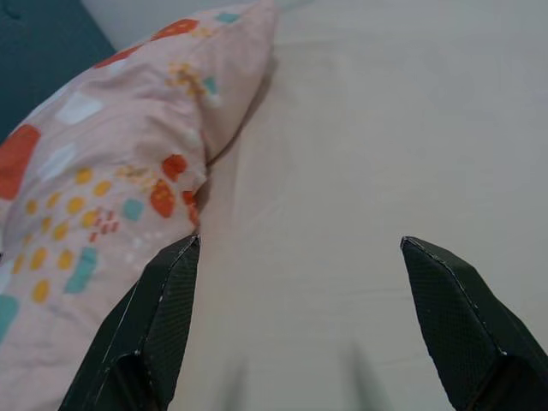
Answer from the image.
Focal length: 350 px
- Hey, which is nearer the camera, the spot at pixel (244, 137) or the spot at pixel (74, 396)?
= spot at pixel (74, 396)
- what is distance of the spot at pixel (75, 203) to the camera
[metres] No need to be exact. Leave out the unit.
= 0.27
- How far off is the spot at pixel (236, 155) from whoever took this picture, in metres? No need to be exact. Leave out the unit.
= 0.44
